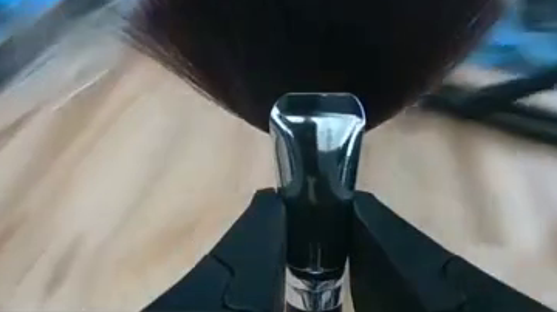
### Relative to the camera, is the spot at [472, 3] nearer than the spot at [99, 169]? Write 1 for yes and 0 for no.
1

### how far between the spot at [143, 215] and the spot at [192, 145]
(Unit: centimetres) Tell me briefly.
About 10.0 centimetres, straight-line.

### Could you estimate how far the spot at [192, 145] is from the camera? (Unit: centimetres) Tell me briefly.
Estimated at 46.5 centimetres.

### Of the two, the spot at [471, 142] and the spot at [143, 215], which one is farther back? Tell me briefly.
Probably the spot at [471, 142].

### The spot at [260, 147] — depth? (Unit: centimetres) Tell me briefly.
The depth is 48.8 centimetres.

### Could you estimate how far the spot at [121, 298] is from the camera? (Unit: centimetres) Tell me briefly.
The depth is 32.7 centimetres.

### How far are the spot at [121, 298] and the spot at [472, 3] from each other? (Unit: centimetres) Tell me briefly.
approx 29.4 centimetres

